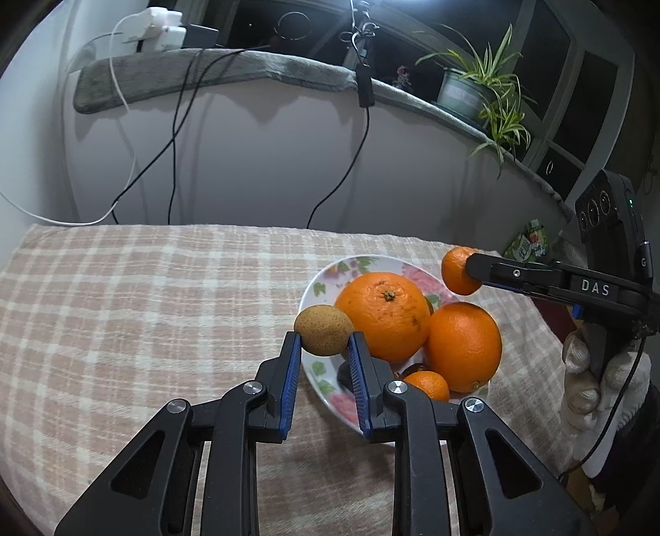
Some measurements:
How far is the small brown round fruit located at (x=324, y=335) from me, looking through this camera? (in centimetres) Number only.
11.5

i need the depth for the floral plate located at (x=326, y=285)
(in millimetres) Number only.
203

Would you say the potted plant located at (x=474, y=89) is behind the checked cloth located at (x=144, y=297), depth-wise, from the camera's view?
yep

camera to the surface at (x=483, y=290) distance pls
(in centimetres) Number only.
32.2

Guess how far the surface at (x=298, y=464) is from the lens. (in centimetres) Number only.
12.6

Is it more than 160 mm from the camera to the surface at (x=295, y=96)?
yep

